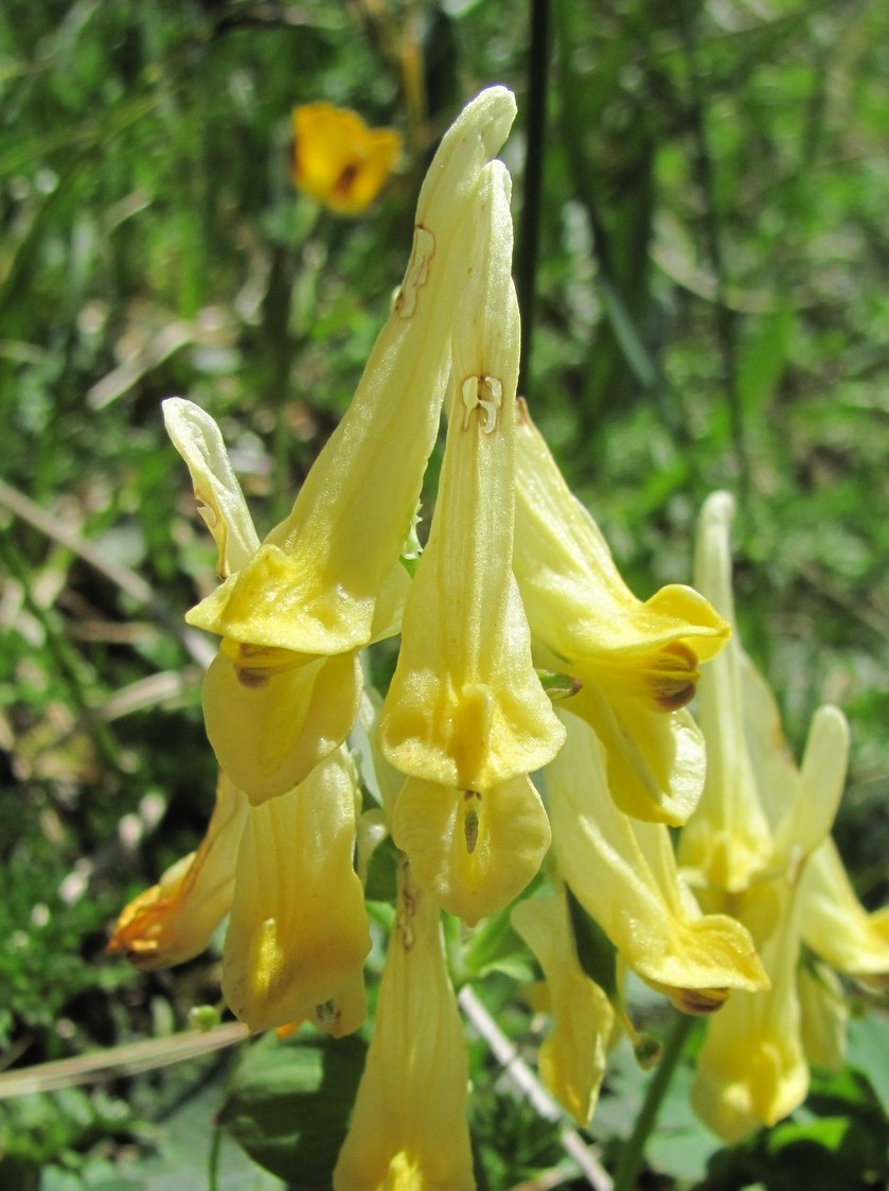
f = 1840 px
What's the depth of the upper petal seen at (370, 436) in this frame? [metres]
Roughly 0.066 metres.
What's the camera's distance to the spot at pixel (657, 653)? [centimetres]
Roughly 6.4 centimetres from the viewpoint.
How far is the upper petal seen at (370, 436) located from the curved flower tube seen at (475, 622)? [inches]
I get 0.3 inches.
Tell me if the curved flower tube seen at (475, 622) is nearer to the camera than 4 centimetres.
No.
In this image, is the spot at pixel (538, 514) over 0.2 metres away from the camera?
No.
